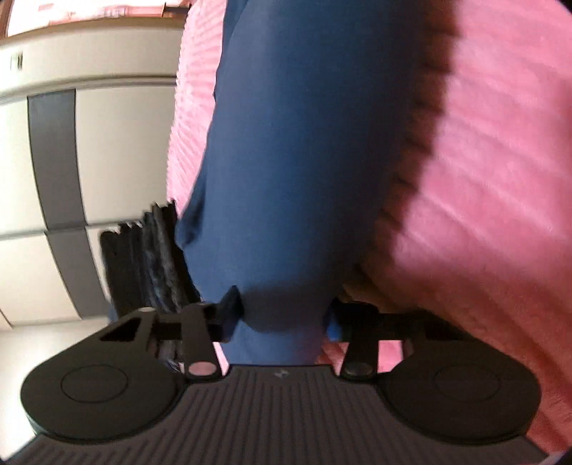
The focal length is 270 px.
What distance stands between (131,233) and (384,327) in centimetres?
55.7

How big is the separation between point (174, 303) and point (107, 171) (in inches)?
43.27

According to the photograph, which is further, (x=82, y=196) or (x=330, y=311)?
(x=82, y=196)

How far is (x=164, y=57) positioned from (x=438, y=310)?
151.1cm

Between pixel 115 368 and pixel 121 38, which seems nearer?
pixel 115 368

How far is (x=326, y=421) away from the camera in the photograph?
0.04 metres

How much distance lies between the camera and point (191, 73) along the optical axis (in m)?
0.36

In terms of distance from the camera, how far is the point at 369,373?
0.06 m

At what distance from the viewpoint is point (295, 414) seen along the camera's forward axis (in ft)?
0.15

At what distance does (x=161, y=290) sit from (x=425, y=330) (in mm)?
465

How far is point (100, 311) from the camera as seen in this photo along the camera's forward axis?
1498mm

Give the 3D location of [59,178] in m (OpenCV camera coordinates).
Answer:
(-1.216, -0.285, 1.048)

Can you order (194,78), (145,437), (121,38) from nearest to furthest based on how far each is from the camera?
1. (145,437)
2. (194,78)
3. (121,38)

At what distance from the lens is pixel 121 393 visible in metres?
0.04

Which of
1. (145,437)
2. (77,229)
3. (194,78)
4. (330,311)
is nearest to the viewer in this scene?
(145,437)

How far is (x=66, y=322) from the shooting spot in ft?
4.52

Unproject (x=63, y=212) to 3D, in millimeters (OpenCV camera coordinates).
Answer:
(-1249, -102, 1128)

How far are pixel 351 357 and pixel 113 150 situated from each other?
144.1cm

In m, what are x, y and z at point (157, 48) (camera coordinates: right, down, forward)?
(-0.651, -0.944, 1.026)

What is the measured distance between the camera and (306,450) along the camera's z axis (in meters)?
0.04

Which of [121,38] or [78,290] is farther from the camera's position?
[78,290]

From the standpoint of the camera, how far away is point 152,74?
3.547 ft

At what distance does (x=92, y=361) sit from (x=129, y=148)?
1.39 meters
